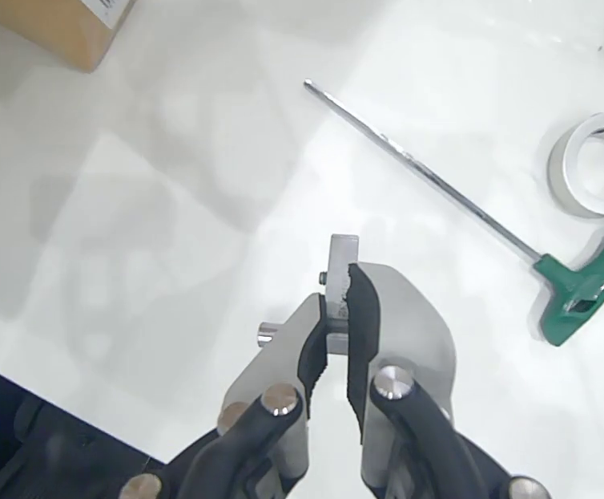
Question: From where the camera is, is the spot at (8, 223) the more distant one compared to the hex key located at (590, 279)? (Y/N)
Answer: Y

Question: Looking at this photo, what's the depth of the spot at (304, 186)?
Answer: about 208 mm

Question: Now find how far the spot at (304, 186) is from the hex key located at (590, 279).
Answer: about 151 mm

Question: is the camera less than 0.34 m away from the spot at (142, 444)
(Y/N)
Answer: Y

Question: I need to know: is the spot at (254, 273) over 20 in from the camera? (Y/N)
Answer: N

